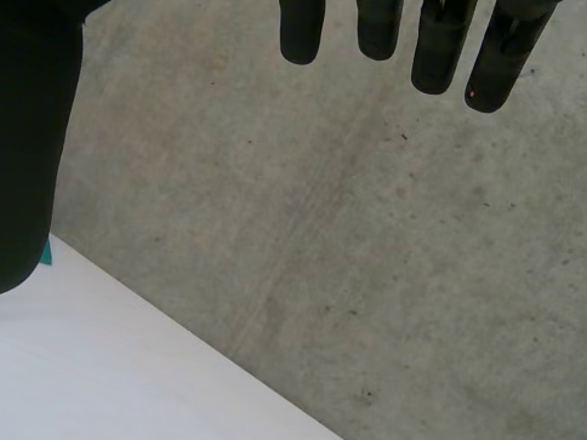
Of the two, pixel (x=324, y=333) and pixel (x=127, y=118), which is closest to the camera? pixel (x=324, y=333)
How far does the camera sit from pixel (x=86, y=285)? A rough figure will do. 74 centimetres
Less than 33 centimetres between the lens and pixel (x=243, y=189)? no
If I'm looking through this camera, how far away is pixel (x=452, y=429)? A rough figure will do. 65 centimetres
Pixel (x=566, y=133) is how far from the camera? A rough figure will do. 63 centimetres
